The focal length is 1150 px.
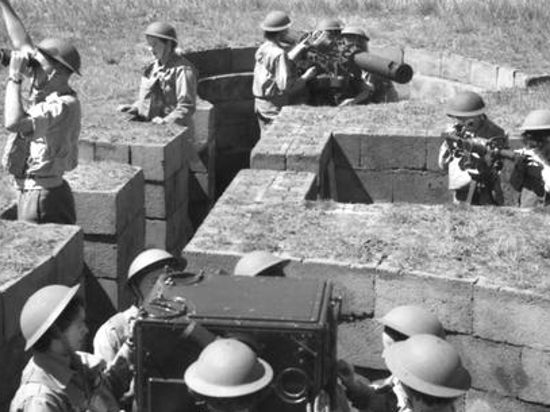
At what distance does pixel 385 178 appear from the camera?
1081 centimetres

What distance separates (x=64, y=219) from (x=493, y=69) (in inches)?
302

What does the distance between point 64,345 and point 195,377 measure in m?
1.01

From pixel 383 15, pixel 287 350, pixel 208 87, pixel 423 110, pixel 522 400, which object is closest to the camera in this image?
pixel 287 350

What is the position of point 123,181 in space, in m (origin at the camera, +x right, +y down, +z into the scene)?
(-1.21, -0.19, 9.13)

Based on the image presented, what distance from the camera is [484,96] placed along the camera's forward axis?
12.6m

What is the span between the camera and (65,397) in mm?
5377

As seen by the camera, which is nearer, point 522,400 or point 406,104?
point 522,400

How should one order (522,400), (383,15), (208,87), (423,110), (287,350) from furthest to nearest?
(383,15) > (208,87) > (423,110) > (522,400) > (287,350)

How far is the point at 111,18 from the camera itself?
16978mm

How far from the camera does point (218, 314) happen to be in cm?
506

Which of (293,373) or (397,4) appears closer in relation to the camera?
(293,373)

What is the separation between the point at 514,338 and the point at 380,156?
391cm

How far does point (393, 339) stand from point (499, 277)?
5.41ft

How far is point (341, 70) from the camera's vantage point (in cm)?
1325

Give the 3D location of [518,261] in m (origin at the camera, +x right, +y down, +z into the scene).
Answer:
(1.61, 0.37, 7.62)

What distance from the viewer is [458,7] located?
17.5m

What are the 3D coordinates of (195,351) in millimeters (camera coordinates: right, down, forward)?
(-349, 638, 5016)

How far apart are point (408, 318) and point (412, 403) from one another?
0.66 m

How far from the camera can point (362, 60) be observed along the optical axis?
1259cm

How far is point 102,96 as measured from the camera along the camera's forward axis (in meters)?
12.8

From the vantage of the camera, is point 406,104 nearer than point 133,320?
No

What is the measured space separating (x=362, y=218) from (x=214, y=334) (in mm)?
3569
